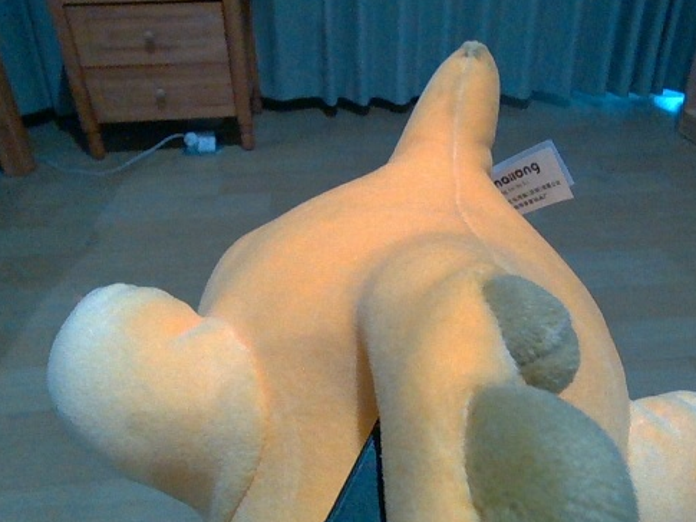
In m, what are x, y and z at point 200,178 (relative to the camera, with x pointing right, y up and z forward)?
(-0.377, 0.212, 1.496)

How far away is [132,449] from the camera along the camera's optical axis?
0.409ft

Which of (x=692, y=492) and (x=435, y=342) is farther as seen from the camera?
(x=692, y=492)

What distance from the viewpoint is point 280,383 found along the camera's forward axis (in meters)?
0.123

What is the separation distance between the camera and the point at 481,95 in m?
0.198

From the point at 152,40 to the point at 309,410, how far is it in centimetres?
161.1

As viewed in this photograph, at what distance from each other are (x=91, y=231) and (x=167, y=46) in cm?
56.6

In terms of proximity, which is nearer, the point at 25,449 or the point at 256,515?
the point at 256,515

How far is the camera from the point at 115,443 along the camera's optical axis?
12.6 cm

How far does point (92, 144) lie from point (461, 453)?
68.91 inches

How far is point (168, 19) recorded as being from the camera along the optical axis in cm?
150.1

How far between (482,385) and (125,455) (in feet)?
0.303

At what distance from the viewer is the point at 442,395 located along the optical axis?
6.6 cm

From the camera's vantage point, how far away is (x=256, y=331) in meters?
0.130

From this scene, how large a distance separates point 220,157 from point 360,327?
5.152 feet

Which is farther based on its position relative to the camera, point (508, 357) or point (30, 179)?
point (30, 179)

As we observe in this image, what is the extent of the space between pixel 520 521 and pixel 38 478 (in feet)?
2.775

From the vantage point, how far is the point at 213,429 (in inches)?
4.80

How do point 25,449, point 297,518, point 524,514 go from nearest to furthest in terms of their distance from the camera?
point 524,514
point 297,518
point 25,449

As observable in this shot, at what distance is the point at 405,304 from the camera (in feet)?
0.266

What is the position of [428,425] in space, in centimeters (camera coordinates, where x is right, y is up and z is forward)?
(0.9, -1.9, 6.5)

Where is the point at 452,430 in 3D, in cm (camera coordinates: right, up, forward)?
(1.2, -1.9, 6.4)

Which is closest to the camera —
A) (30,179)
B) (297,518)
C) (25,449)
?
(297,518)
